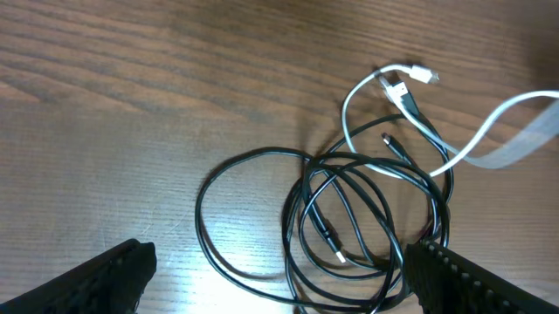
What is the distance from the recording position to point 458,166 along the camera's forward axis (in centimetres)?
30.1

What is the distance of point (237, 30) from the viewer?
238 millimetres

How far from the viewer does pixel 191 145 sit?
0.243m

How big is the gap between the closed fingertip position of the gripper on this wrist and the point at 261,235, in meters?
0.178

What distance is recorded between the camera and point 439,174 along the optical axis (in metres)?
0.298

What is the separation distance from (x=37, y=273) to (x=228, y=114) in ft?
0.676

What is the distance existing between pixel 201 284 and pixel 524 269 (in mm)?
379

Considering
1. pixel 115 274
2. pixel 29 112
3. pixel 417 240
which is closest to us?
pixel 115 274

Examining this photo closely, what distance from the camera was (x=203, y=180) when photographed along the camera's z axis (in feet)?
0.818

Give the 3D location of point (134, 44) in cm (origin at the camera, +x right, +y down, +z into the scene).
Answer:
(-11.7, -9.0, 22.4)

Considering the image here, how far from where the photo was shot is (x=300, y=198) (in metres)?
0.265

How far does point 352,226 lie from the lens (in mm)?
286

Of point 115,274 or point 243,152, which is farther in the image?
point 243,152

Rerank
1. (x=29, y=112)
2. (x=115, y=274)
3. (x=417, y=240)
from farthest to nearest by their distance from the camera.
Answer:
1. (x=417, y=240)
2. (x=29, y=112)
3. (x=115, y=274)

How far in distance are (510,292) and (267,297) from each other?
244 millimetres

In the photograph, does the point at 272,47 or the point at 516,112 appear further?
the point at 516,112

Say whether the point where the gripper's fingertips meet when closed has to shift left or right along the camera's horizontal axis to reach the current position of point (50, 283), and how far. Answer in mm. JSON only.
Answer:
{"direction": "left", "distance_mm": 53}

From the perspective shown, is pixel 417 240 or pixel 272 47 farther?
pixel 417 240

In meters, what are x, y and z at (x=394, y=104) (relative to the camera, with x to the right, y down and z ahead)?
(0.110, -0.052, 0.276)

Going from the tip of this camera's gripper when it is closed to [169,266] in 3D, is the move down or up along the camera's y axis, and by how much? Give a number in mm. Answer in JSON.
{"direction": "down", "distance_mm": 65}

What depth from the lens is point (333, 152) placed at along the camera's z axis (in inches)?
10.56

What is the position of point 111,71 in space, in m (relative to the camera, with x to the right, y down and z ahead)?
(-0.135, -0.068, 0.223)

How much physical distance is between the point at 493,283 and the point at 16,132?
29.9 centimetres

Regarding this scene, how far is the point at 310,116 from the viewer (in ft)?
0.855

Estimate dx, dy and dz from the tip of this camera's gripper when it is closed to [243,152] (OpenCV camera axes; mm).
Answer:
(-33, -38, 158)

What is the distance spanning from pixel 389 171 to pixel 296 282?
0.467ft

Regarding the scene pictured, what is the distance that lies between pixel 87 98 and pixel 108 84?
2.0cm
